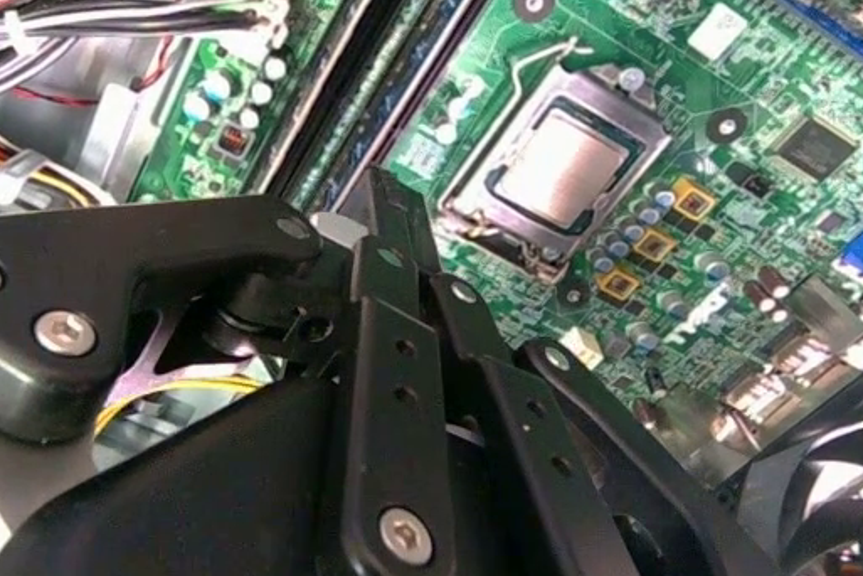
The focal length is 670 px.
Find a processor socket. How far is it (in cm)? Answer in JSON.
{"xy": [559, 159], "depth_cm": 21.0}
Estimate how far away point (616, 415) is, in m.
0.11
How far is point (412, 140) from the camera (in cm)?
21.5
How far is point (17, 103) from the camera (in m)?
0.23
